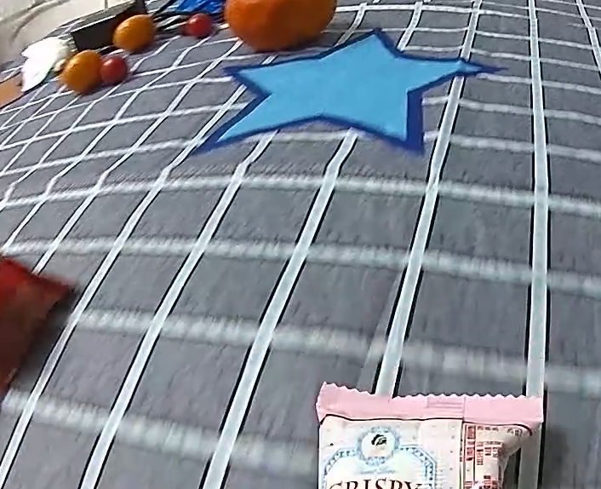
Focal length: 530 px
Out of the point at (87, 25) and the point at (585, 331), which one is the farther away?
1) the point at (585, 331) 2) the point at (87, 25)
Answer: 2
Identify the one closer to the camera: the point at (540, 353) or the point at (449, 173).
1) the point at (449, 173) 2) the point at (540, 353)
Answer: 2
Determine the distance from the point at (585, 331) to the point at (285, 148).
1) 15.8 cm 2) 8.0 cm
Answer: 1
